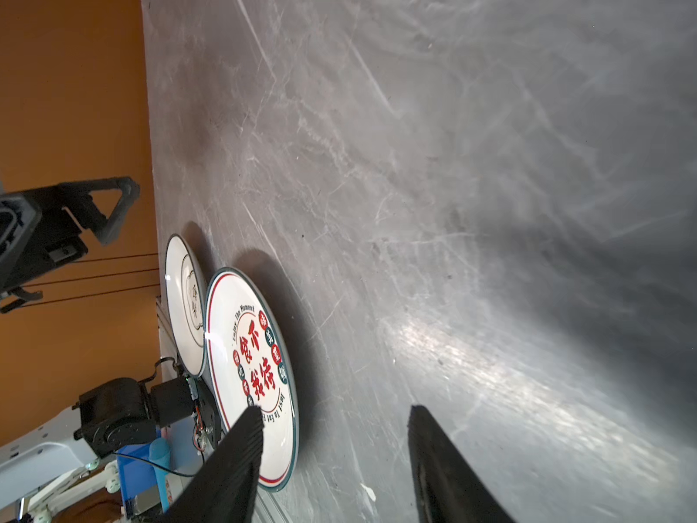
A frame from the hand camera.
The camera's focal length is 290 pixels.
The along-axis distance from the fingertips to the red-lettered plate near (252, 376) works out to 16.4 centimetres.
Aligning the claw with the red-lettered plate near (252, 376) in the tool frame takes 8.5 centimetres to the left and 16.3 centimetres down.
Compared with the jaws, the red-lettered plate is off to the left.
